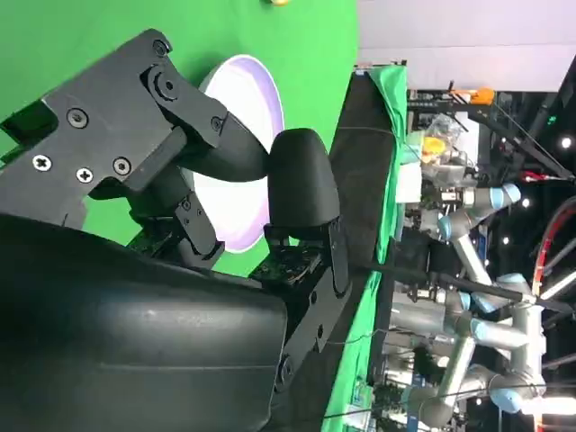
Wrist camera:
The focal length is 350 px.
Along the optical axis, what's the offset from the spot at (105, 47) to the spot at (213, 212)? Use cm. Answer in a sentence. -> The range offset of the spot at (213, 212) beyond the spot at (105, 47) is 11.9 centimeters.
Which is more close to camera, the spot at (177, 46) or the spot at (227, 97)? Answer in a sentence. -> In the comparison between the spot at (177, 46) and the spot at (227, 97), the closer to the camera is the spot at (177, 46).
How far is the spot at (110, 233) from me, looking through this camera? Use cm. Answer in a sentence. -> The z-distance from the camera to the spot at (110, 233) is 24.0 centimeters.
